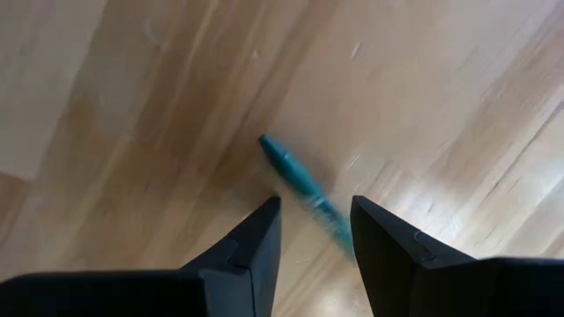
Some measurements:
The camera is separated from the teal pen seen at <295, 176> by 11cm.
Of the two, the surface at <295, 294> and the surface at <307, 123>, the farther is the surface at <295, 294>.
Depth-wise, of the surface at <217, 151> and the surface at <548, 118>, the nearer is the surface at <217, 151>.
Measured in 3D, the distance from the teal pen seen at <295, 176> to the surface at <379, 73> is 5cm.
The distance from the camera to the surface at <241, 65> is 9cm.
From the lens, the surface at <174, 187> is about 10cm away.
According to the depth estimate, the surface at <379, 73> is 10cm from the camera.
